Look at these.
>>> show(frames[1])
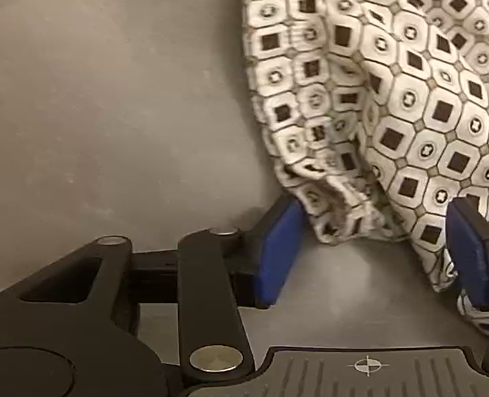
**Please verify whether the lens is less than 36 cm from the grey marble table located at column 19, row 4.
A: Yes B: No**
A

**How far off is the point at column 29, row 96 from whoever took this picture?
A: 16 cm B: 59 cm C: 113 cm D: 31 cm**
A

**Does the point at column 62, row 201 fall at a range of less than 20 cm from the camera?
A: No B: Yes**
B

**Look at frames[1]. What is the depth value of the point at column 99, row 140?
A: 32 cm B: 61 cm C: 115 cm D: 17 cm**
D

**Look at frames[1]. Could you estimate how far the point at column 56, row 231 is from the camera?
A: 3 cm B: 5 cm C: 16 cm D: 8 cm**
C

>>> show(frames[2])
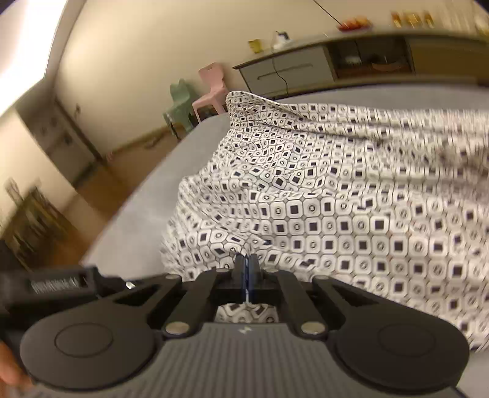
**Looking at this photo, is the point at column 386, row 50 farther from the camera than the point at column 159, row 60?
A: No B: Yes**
A

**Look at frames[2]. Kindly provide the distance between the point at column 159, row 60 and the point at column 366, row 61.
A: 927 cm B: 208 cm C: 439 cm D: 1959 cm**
B

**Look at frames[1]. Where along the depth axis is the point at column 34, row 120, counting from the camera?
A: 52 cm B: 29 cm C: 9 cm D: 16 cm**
D

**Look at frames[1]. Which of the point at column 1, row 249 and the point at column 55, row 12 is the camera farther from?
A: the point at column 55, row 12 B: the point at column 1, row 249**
A

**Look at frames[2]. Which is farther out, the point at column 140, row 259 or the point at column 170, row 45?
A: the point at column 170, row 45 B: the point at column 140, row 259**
A

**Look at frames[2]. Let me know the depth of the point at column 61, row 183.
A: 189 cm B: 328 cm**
B

